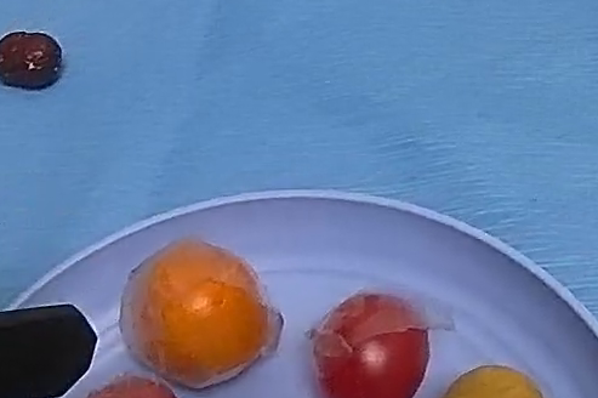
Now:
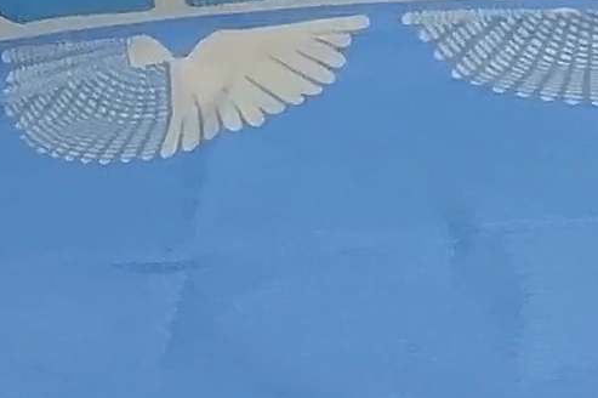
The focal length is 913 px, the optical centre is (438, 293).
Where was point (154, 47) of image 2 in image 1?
out of view
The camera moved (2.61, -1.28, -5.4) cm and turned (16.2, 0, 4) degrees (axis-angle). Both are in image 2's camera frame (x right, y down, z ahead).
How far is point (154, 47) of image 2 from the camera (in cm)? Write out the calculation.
Same point in image 1: out of view, so can't triangulate
Depth ≈ 60.8 cm
